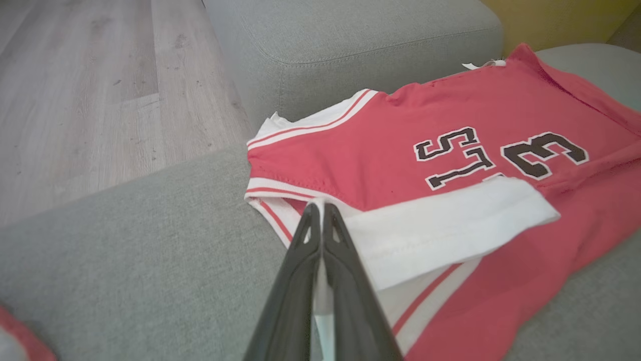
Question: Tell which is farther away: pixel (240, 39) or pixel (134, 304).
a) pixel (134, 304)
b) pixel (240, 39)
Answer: b

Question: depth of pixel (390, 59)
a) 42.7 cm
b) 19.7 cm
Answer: a

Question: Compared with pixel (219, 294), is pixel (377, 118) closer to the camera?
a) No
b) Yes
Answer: a

